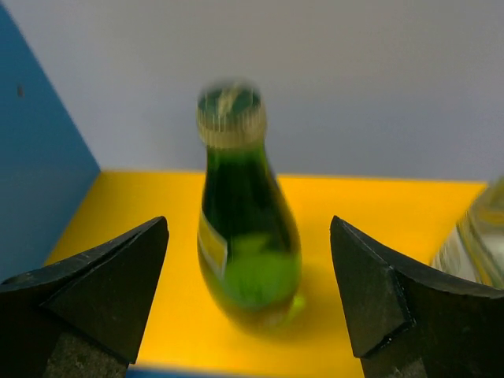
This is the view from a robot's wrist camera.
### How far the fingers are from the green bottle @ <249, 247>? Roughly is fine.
roughly 0.01 meters

